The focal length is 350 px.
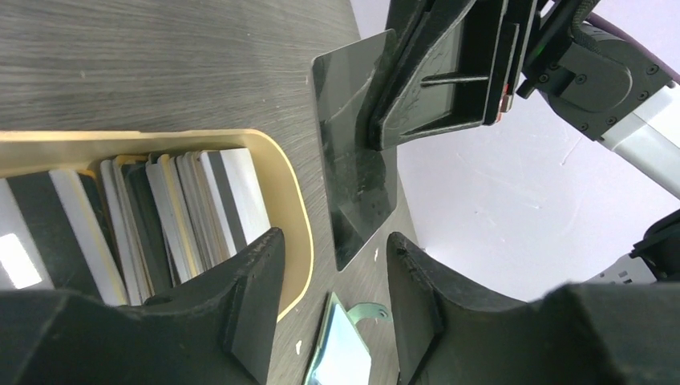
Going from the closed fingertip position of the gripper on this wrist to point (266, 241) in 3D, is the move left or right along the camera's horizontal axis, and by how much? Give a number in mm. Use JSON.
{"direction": "left", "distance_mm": 24}

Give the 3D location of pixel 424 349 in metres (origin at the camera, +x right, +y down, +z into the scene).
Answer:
(0.019, 0.035, 0.079)

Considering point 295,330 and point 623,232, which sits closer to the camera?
point 295,330

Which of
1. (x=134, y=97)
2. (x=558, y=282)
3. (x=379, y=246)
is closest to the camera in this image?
(x=134, y=97)

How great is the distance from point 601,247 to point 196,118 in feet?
2.555

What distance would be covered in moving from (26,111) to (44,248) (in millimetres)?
57

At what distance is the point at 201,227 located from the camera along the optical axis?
16.7cm

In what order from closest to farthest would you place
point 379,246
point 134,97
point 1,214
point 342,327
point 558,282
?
point 1,214
point 134,97
point 342,327
point 379,246
point 558,282

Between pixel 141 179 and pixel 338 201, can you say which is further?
pixel 141 179

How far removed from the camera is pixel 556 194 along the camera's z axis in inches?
26.42

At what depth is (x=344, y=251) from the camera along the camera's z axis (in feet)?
0.463

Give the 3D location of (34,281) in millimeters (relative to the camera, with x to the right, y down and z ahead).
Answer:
(-100, 28, 112)

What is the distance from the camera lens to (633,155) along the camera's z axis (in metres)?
0.266

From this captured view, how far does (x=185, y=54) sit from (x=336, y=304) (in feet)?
0.767

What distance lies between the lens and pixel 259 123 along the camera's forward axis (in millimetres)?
281

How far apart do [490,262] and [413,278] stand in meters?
0.757

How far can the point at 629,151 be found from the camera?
10.39 inches

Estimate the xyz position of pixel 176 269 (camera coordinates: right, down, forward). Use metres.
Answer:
(-0.074, 0.034, 0.157)

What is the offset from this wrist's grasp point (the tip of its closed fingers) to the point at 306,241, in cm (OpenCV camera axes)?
(-1.9, 1.2, 7.7)

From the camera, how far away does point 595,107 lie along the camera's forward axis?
0.789 ft

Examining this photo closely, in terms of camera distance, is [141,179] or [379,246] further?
[379,246]

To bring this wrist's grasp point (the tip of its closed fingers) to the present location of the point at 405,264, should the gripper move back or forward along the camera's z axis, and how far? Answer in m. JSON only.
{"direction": "back", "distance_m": 0.048}

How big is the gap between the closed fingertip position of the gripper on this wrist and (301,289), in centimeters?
7.2

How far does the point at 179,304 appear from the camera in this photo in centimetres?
6.7

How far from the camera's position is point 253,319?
9.3cm

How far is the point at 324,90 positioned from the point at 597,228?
0.764 meters

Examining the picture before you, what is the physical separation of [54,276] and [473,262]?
2.568 feet
